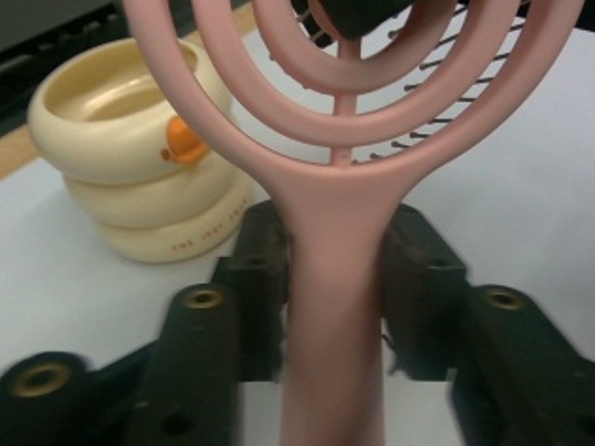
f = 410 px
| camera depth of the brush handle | 9 centimetres |
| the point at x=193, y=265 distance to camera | 25 centimetres |
